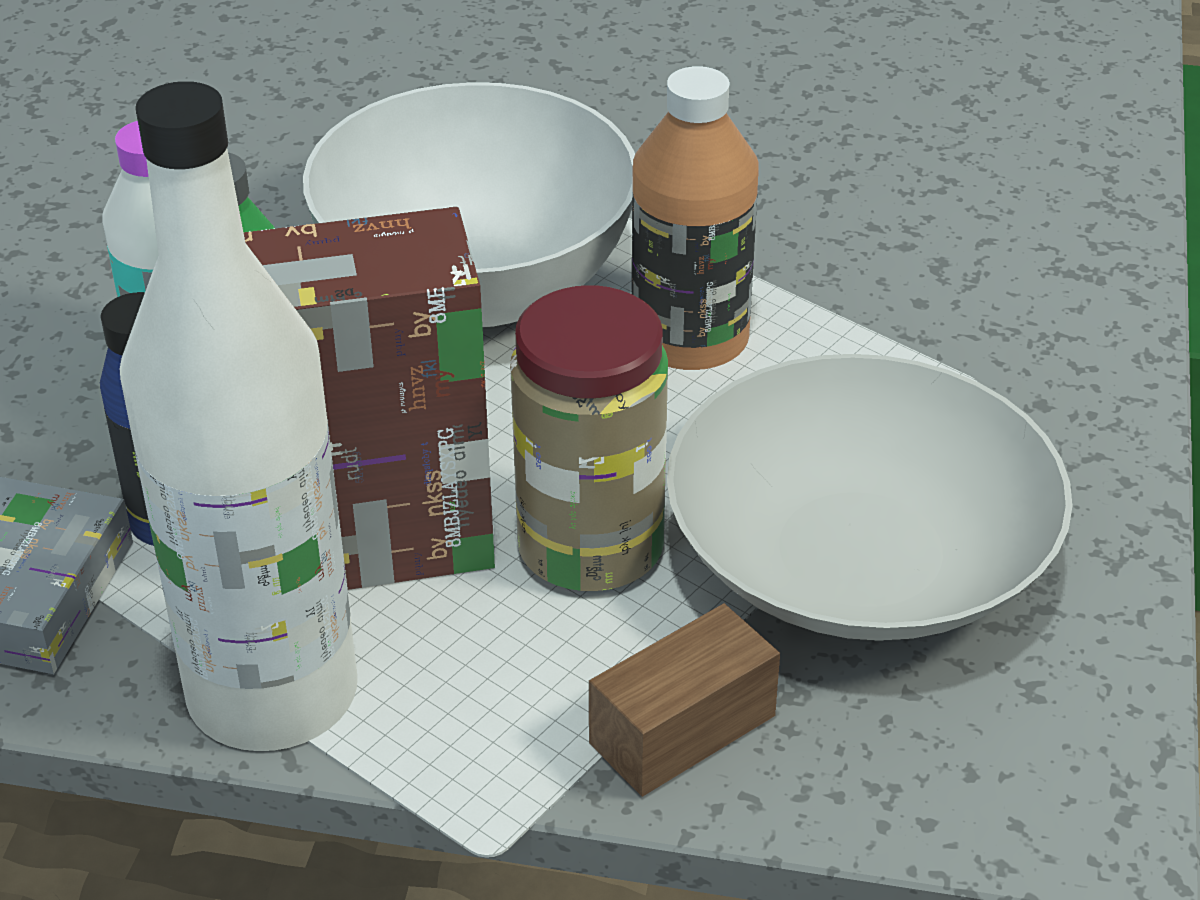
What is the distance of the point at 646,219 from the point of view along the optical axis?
3.437 ft

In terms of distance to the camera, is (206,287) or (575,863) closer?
(206,287)

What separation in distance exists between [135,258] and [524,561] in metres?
0.242

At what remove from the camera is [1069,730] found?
916 mm

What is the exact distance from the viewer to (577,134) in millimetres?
1163

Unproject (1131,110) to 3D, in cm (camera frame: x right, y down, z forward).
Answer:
(32.3, -20.6, 128.3)

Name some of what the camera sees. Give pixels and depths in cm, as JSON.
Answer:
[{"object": "box", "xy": [397, 386], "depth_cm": 90.4}, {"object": "bowl", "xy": [869, 495], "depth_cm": 101.9}]

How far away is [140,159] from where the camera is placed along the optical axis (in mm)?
997

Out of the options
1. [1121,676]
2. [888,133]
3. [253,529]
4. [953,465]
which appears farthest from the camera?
[888,133]

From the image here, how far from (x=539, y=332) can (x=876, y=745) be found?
230mm

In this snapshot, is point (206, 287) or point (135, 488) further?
point (135, 488)

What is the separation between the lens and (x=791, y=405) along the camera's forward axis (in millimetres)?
1031

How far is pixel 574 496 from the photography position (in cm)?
93.0

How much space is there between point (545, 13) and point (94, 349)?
0.416m

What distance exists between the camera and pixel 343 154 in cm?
114.8

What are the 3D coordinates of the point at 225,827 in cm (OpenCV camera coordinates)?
(-36.5, 36.8, 205.6)

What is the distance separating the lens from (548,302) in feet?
3.029

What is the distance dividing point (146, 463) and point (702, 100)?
13.47 inches
